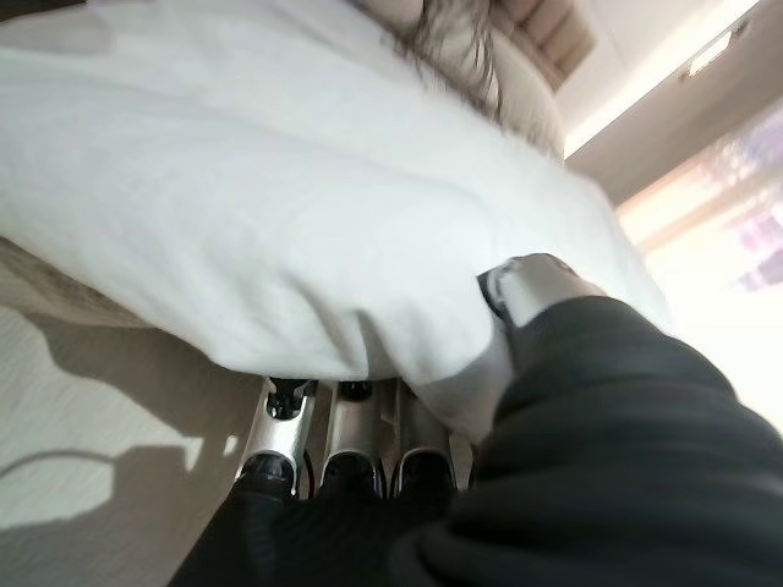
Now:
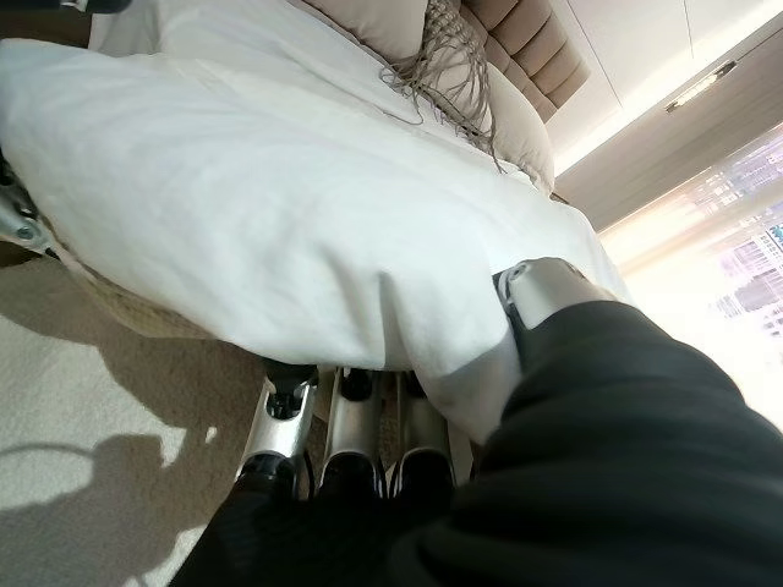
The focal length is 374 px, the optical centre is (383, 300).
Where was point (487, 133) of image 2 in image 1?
[494, 103]
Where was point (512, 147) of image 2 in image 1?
[520, 116]
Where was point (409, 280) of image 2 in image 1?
moved
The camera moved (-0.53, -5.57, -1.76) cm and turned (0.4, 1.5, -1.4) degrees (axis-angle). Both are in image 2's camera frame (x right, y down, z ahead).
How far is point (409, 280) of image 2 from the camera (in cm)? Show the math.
Match in image 1: it moved, so can't triangulate
Estimated depth ≈ 8.1 cm
